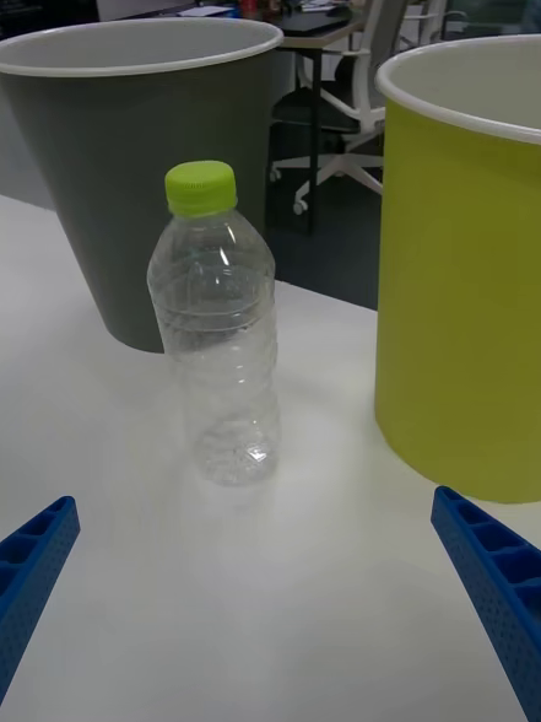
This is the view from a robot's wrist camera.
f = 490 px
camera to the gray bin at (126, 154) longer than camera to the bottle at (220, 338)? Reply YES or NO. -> YES.
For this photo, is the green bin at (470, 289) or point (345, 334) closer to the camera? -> The green bin at (470, 289).
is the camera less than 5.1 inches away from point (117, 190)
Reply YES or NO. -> NO.
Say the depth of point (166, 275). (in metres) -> 0.227 metres.
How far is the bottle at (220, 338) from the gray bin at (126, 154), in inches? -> 5.8 inches.
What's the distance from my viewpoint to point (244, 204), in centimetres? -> 36.7 centimetres.
